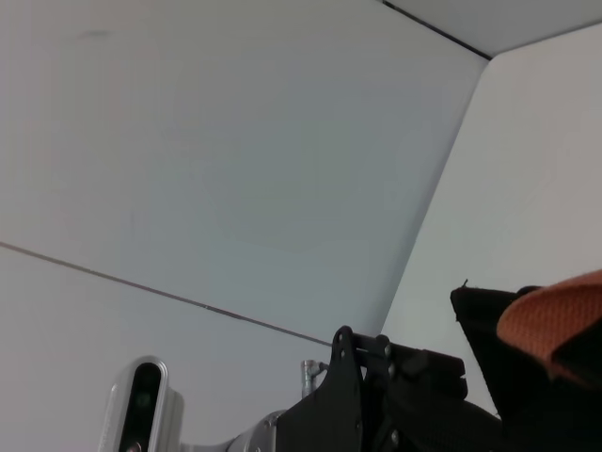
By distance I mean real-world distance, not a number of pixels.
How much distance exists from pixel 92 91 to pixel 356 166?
293 millimetres

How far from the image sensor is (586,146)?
1.557 feet

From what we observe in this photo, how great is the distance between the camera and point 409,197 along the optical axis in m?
0.691

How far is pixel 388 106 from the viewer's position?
2.190 feet

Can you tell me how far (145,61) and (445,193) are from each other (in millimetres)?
361

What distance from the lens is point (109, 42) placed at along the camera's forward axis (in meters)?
0.574

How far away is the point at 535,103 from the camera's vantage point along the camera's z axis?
1.855 ft

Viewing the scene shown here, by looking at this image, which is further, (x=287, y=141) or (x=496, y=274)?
(x=287, y=141)

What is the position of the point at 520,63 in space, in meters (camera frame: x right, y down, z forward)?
(0.230, -0.177, 0.619)

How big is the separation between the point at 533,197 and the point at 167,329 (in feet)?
1.281

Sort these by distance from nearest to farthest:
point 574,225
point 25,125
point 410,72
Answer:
point 574,225 → point 25,125 → point 410,72

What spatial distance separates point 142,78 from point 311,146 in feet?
0.633

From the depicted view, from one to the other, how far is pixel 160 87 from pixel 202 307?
0.780 ft

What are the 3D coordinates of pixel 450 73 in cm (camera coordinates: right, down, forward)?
(17.1, -18.4, 68.4)

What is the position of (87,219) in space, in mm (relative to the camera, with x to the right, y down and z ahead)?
(-223, -8, 581)

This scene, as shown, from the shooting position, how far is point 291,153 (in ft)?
2.097

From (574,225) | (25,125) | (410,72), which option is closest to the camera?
(574,225)

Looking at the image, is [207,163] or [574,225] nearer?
[574,225]

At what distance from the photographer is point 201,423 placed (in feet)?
2.073

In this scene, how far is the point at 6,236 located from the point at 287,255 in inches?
11.24

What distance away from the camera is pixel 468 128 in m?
0.673

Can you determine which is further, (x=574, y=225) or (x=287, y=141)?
(x=287, y=141)

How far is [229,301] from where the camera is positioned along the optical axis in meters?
0.632
